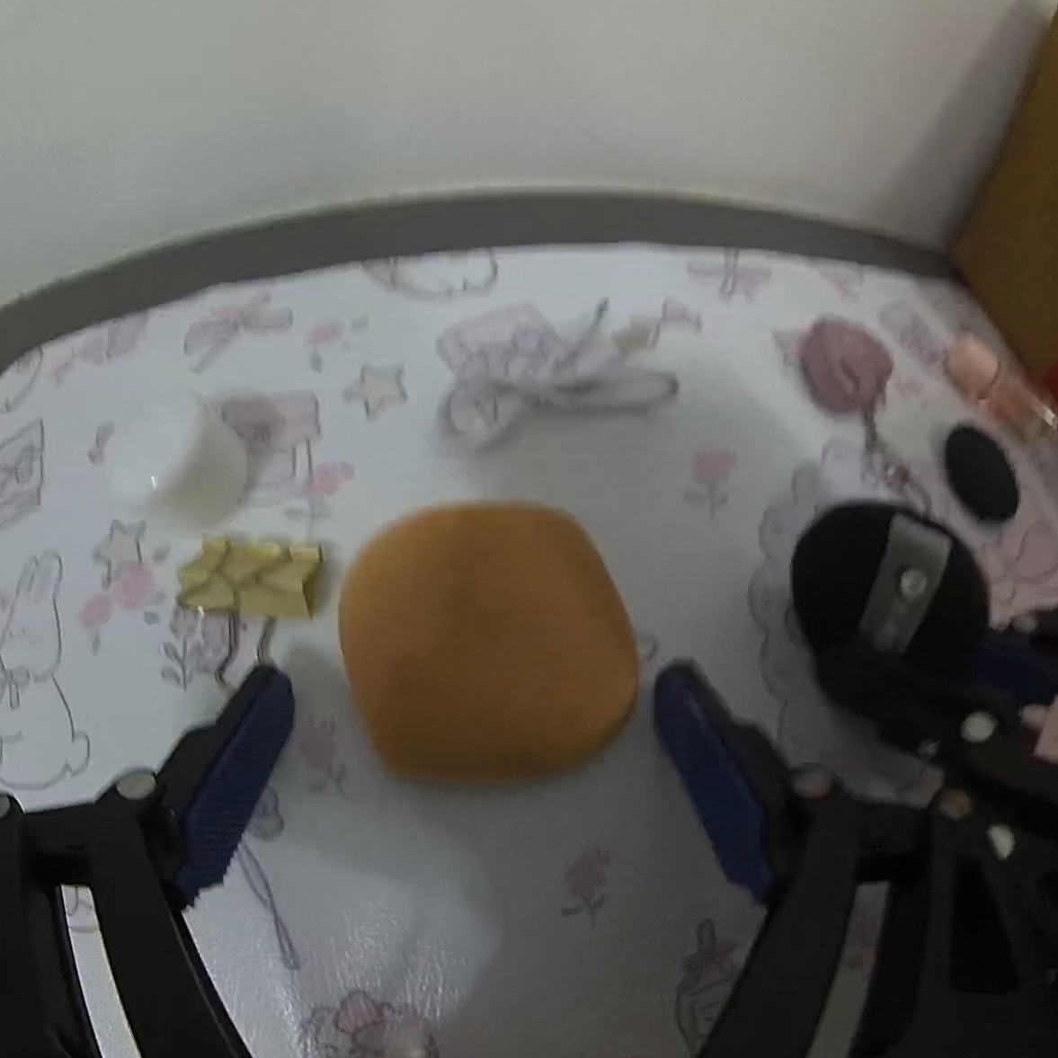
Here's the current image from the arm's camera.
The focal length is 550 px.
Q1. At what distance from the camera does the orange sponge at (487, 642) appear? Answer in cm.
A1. around 10.9 cm

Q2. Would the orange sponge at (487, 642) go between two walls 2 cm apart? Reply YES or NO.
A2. NO

